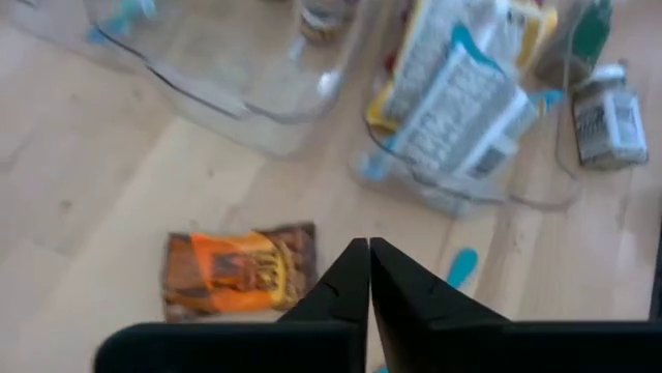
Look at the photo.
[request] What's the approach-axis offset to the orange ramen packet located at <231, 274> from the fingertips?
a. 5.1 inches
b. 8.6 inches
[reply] a
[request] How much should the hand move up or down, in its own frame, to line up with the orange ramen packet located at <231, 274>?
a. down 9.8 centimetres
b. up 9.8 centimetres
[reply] a
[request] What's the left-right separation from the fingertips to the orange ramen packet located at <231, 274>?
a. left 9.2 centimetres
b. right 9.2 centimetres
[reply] a
